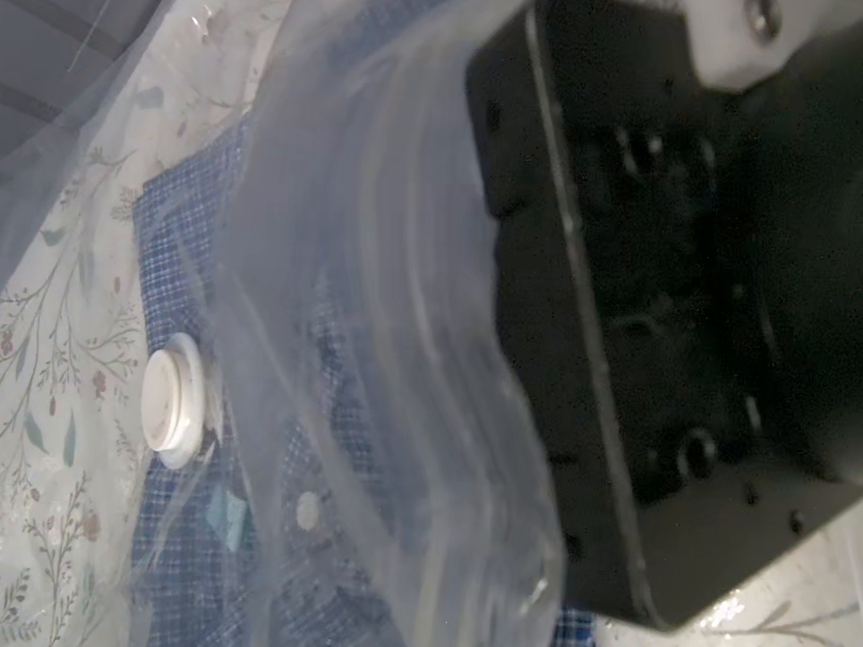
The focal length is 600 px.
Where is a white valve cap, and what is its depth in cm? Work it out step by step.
Position in the image: (175, 395)
Opposite edges: (170, 340), (175, 469)
Span in pixels = √((175 − 170)² + (469 − 340)²) = 129 px
Real span ≈ 5.4 cm
Distance from the camera = focal length × real span / span in pixels = 600 × 5.4 / 129 = 25.1 cm
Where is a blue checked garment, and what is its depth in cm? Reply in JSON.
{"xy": [199, 530], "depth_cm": 27.7}
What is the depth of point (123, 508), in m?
0.32
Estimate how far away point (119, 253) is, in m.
0.33
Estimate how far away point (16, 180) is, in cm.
38.2
